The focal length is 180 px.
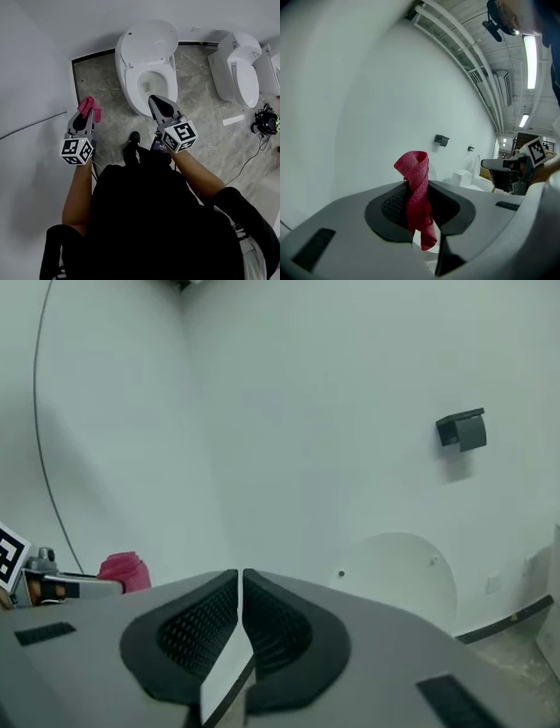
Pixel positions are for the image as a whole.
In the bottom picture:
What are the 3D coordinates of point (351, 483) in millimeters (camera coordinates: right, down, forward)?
(289, -79, 738)

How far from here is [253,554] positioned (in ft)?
3.03

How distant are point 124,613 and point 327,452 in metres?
0.78

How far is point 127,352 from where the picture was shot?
0.45 m

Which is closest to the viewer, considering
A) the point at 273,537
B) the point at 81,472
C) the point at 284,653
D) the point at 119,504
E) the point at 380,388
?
the point at 284,653

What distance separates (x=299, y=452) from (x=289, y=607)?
0.76 meters

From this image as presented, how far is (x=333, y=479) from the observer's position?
2.483 ft

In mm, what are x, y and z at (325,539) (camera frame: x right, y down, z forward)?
(192, 152, 803)

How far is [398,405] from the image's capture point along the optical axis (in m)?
0.63

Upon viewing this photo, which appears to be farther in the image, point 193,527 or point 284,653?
point 193,527

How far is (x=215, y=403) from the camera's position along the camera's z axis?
86.2cm

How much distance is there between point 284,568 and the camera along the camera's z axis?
0.88 metres

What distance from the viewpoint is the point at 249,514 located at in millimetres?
897

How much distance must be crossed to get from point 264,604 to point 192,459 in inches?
33.82

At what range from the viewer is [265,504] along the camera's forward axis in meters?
0.87

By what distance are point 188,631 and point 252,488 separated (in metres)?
0.82

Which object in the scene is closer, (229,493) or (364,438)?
(364,438)
